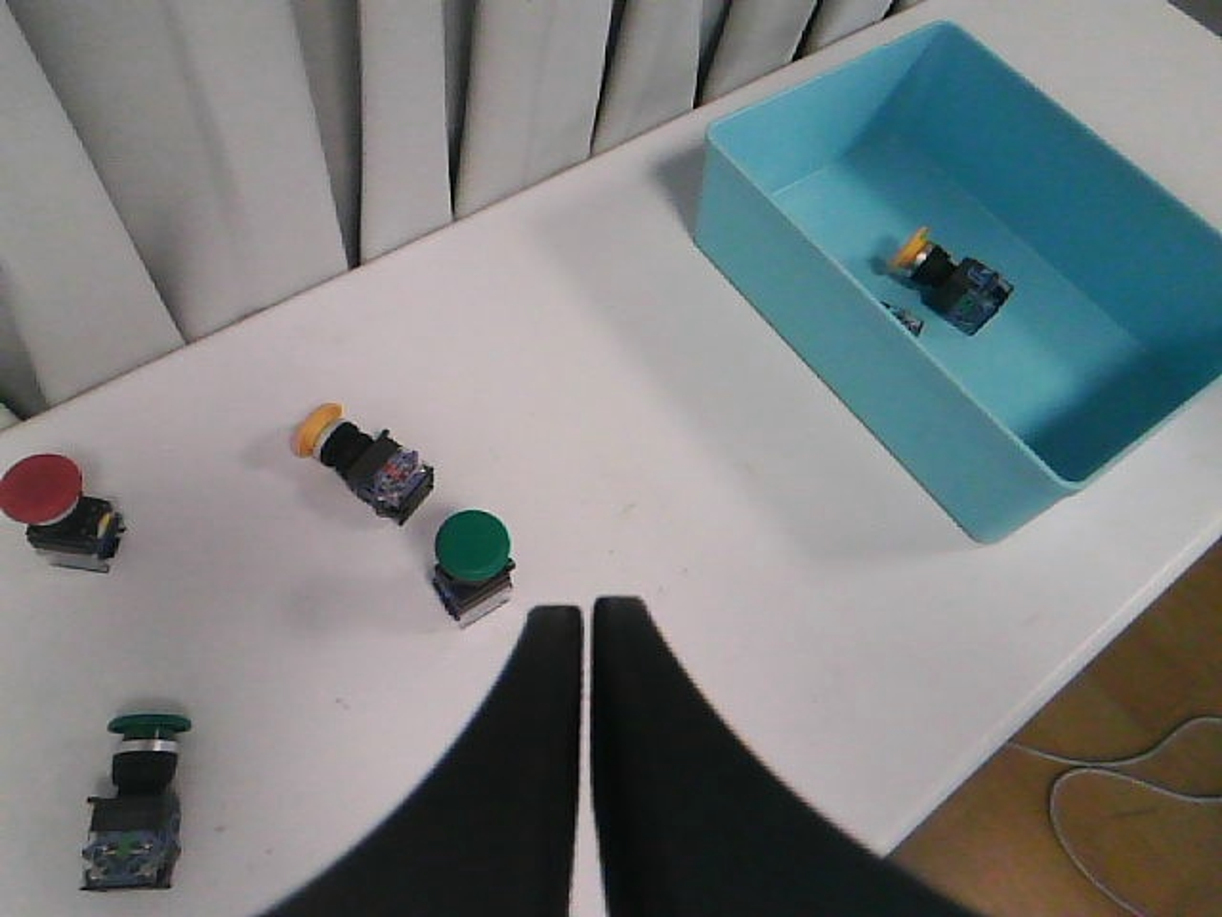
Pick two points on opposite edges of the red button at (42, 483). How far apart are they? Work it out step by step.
True span: about 3.7 cm
Opposite edges: (42, 453), (42, 524)
Apparent span = 524 - 453 = 71 px
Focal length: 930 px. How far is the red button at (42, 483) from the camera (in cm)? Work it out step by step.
Distance from the camera = focal length * true span / apparent span = 930 * 3.7 / 71 = 48.5 cm
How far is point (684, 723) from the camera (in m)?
0.083
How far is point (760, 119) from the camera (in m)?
0.626
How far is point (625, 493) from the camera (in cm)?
58.9
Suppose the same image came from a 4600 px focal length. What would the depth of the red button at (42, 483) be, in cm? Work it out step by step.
Distance from the camera = focal length * true span / apparent span = 4600 * 3.7 / 71 = 239.7 cm
